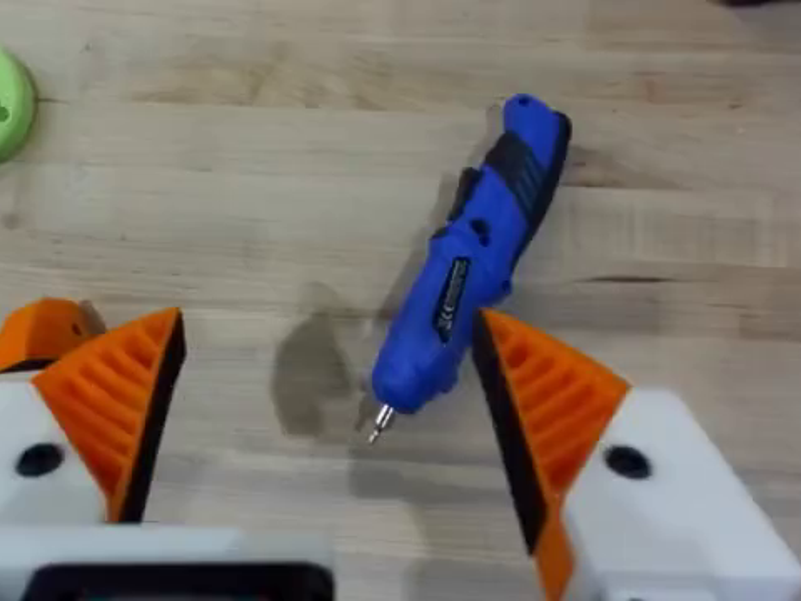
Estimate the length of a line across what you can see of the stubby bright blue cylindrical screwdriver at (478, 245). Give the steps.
Physical size ≈ 20.2 cm
Endpoints: (400, 412), (545, 106)
Size in pixels = √((545 − 400)² + (412 − 106)²) = 339 px
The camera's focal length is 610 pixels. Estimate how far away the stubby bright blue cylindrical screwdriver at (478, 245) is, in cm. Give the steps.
Depth = focal length × physical size ÷ size in pixels = 610 × 20.2 ÷ 339 = 36.3 cm
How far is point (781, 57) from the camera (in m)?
0.39
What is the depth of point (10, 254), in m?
0.41
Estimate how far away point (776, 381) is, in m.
0.38
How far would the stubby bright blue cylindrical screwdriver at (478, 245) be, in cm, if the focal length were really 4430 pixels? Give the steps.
Depth = focal length × physical size ÷ size in pixels = 4430 × 20.2 ÷ 339 = 264.0 cm
